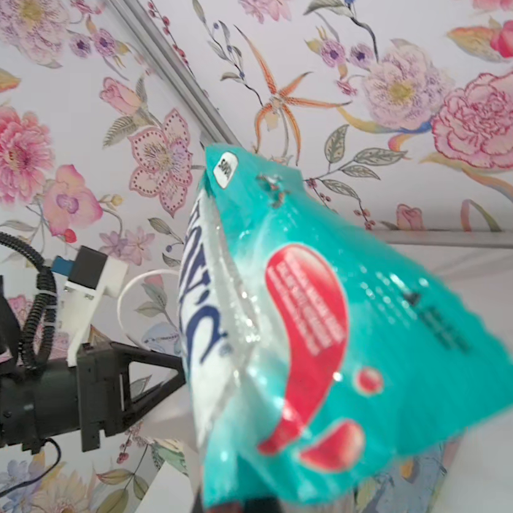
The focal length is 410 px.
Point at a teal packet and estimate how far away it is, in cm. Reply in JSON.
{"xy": [343, 363], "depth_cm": 6.9}
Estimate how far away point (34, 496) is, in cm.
62.1
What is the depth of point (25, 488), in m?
0.61
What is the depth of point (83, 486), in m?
0.67
